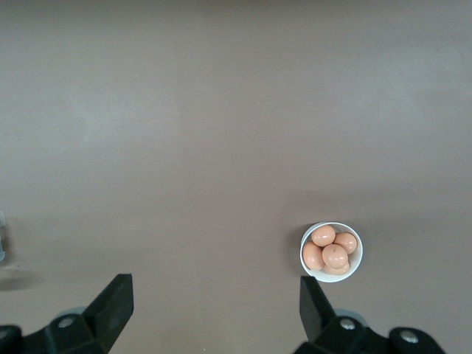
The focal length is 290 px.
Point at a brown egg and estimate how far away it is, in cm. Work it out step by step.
Position in the image: (323, 236)
Edge pixels: (313, 241), (334, 231)
Apparent span = √((334 - 313)² + (241 - 231)²) = 23 px
Real span ≈ 4.5 cm
Depth = focal length × real span / apparent span = 290 × 4.5 / 23 = 56.7 cm
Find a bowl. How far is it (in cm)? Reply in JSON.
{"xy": [352, 259], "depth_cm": 54.1}
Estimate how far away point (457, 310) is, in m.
0.590
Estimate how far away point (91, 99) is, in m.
0.546
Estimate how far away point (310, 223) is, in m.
0.573
